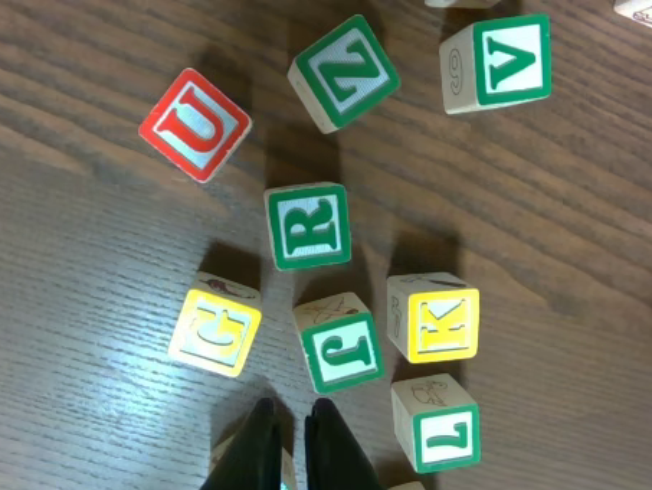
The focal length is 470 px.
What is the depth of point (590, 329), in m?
0.23
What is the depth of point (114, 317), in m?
0.21
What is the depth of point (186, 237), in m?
0.20
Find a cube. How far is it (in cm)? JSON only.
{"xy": [495, 56], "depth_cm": 17.2}
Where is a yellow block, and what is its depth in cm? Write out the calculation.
Location: (218, 323)
Endpoints: (179, 321), (249, 346)
Size in the image = √((249 - 179)² + (346 - 321)²) = 74 px
Actual size ≈ 2.9 cm
Distance from the camera = focal length × actual size / size in the image = 470 × 2.9 / 74 = 18.4 cm
